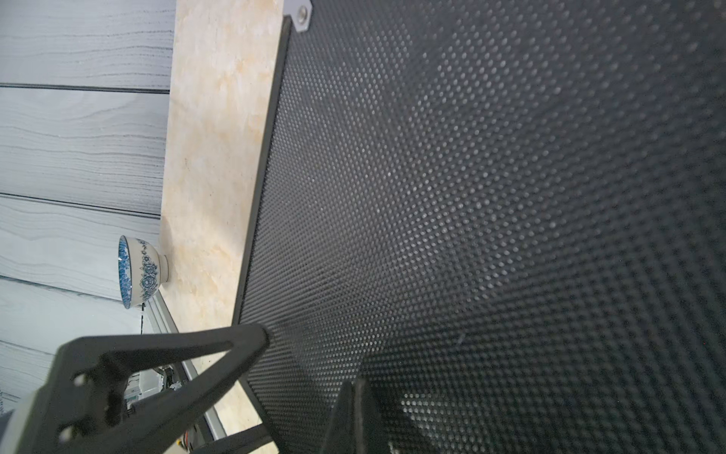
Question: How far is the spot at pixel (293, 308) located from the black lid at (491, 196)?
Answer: 0.098 meters

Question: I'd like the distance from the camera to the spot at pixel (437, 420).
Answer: 0.074 meters

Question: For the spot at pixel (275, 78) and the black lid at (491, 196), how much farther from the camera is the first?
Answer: 0.068 meters

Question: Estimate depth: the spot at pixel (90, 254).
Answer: 0.486 meters

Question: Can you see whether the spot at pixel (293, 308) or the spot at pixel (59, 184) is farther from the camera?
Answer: the spot at pixel (59, 184)

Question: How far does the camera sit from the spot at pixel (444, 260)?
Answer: 0.071 meters

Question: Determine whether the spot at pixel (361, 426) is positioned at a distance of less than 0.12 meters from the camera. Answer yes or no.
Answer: yes

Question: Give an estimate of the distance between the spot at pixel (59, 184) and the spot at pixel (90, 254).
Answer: 0.127 meters

